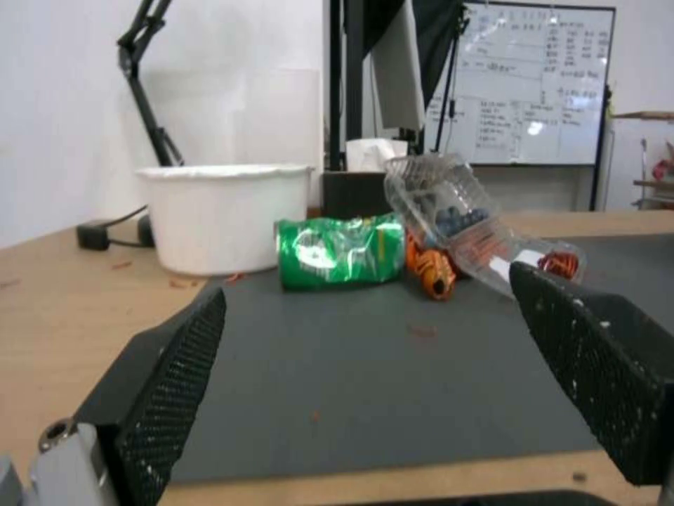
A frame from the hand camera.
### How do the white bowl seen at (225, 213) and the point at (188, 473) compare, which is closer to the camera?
The point at (188, 473), by the look of it.

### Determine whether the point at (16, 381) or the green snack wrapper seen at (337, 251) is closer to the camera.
The point at (16, 381) is closer.

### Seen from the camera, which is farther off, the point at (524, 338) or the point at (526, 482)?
I'd go with the point at (524, 338).

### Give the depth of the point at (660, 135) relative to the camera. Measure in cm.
258.1 centimetres from the camera.

